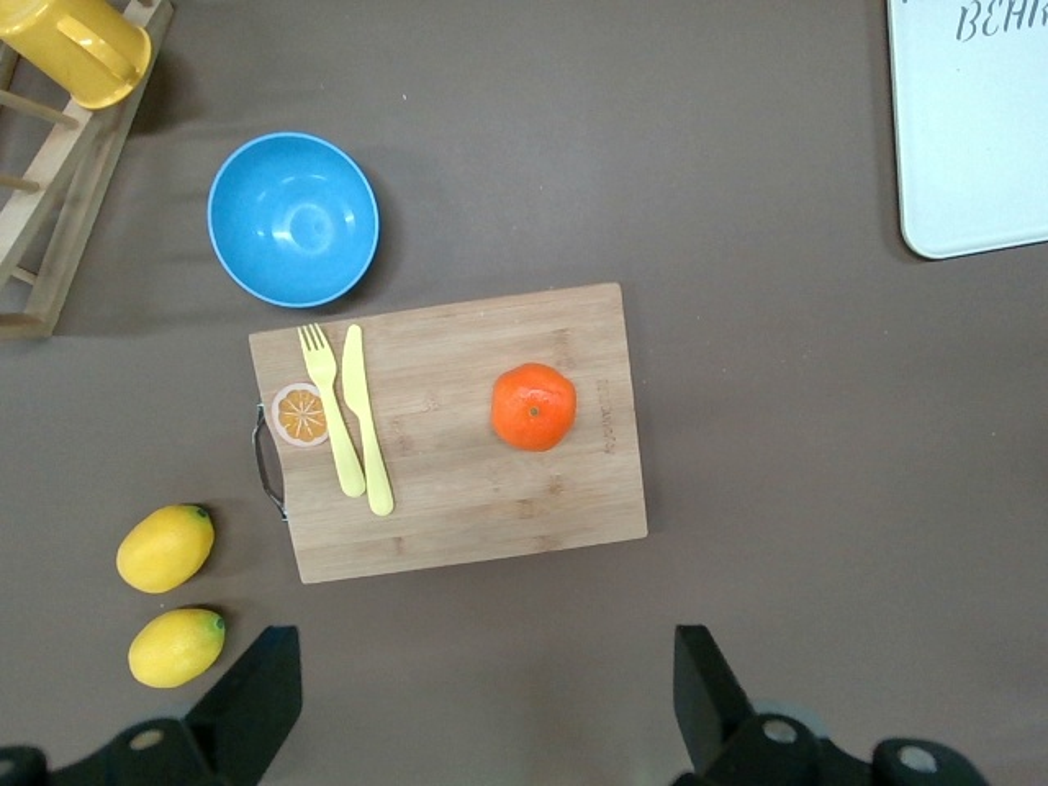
Input: Should a centred tool travel away from or towards the left side of the frame to grab the blue bowl at [292, 212]?
Output: towards
Input: When resizing the outline of the orange at [533, 397] to match the blue bowl at [292, 212], would a scale factor above 1 be an error?
Output: no
